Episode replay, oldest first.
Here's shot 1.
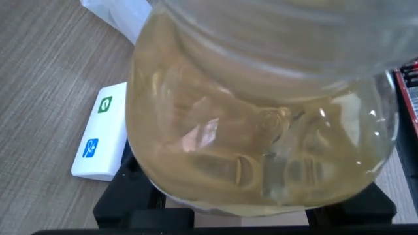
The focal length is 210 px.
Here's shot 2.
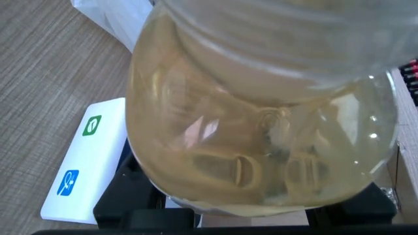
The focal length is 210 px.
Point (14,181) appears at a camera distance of 15.0 cm.
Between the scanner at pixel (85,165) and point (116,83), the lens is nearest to the scanner at pixel (85,165).
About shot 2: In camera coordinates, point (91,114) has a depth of 19.0 cm.
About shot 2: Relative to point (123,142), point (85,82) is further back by 4.3 cm.
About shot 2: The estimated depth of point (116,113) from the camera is 17.4 cm.
